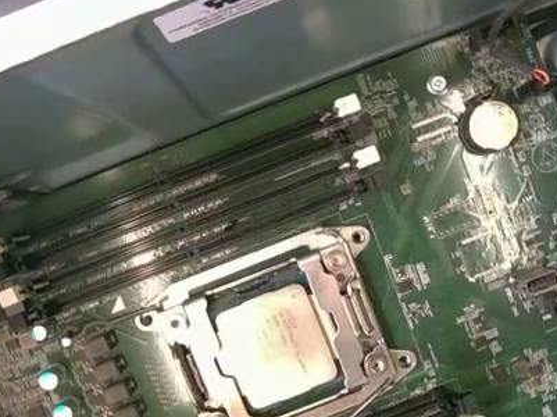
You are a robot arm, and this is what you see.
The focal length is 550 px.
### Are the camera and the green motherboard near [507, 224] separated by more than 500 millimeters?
no

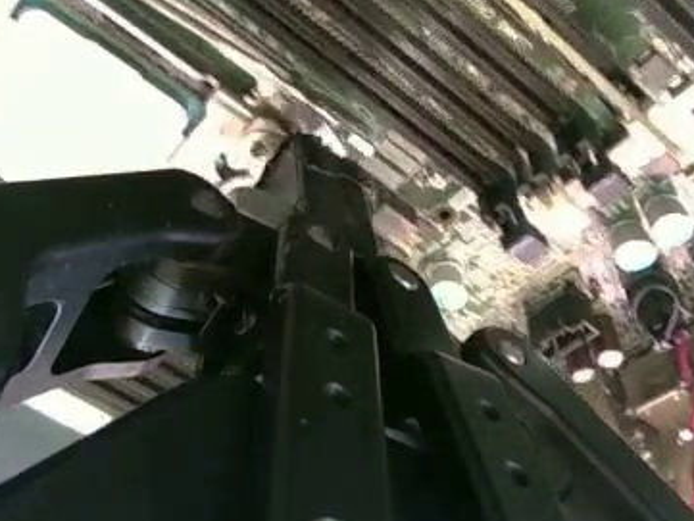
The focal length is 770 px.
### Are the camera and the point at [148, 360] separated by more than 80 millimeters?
yes

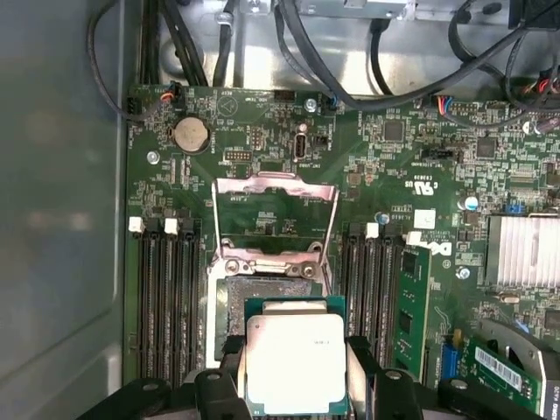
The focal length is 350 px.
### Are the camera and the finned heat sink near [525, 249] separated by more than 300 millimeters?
no

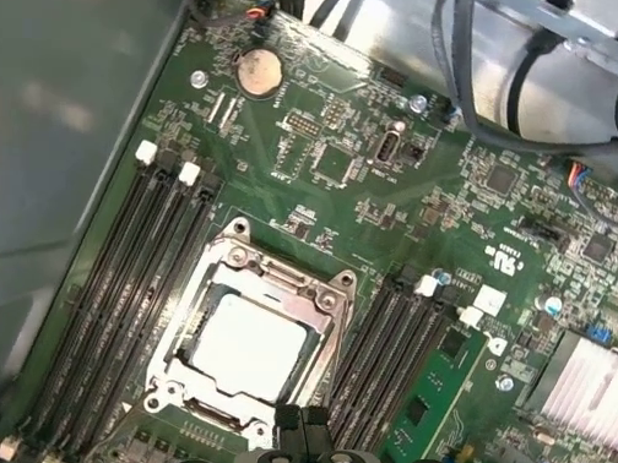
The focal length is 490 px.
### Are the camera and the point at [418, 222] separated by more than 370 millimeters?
no

